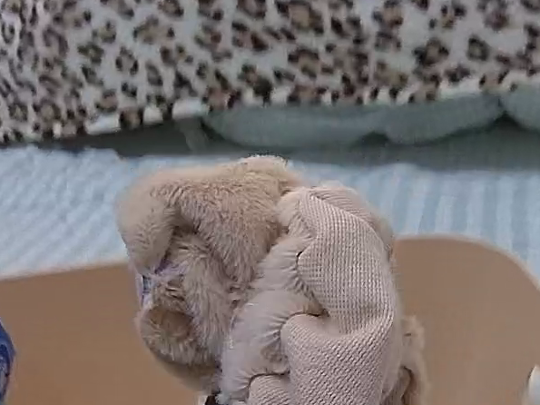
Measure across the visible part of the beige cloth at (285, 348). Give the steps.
Physical size: about 4.4 cm
Edges: (185, 377), (405, 314)
Size in pixels = sqrt((405 - 185)^2 + (377 - 314)^2) = 229 px
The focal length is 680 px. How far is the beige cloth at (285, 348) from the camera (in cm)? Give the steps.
Depth = focal length * physical size / size in pixels = 680 * 4.4 / 229 = 13.1 cm
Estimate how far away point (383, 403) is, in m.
0.119
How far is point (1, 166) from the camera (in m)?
0.697
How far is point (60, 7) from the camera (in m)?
0.636
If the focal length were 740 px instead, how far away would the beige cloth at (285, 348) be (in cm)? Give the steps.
Depth = focal length * physical size / size in pixels = 740 * 4.4 / 229 = 14.2 cm
